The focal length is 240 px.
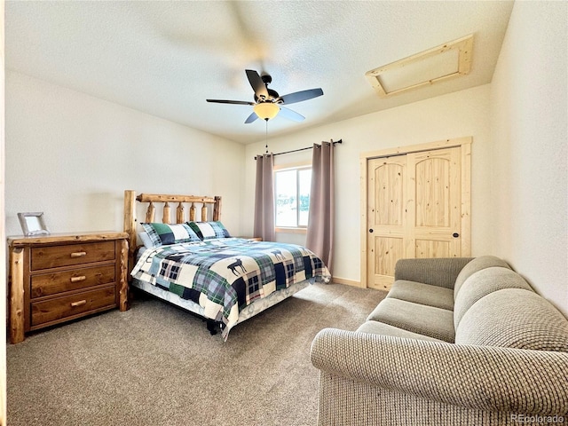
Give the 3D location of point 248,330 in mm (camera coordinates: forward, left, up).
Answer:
(2250, 343, -1121)

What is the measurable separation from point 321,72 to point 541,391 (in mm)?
2696

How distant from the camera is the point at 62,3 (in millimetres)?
1685

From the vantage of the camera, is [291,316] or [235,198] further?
[235,198]

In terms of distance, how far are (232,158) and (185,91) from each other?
2.01 metres

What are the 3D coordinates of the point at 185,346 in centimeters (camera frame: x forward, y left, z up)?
(199, 83, -113)

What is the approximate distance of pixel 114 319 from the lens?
96.7 inches

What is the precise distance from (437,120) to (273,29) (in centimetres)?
237

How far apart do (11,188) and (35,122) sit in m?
0.76

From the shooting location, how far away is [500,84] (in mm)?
2209

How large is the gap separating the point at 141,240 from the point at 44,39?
221 centimetres

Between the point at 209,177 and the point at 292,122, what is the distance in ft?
5.99

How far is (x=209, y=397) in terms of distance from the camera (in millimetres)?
1453

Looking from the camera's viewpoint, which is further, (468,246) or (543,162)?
(468,246)

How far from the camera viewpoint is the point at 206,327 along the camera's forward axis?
91.6 inches

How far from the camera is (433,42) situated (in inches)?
79.9

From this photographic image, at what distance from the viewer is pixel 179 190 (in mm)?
3928

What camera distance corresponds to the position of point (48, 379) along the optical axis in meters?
1.58

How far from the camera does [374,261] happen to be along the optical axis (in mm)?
3527

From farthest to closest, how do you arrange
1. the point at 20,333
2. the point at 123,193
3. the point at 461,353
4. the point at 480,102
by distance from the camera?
the point at 123,193
the point at 480,102
the point at 20,333
the point at 461,353

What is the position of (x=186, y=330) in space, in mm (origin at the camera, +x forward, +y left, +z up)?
(2256, 929, -1124)

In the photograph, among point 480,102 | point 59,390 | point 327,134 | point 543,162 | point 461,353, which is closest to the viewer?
point 461,353

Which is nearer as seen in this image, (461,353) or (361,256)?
(461,353)
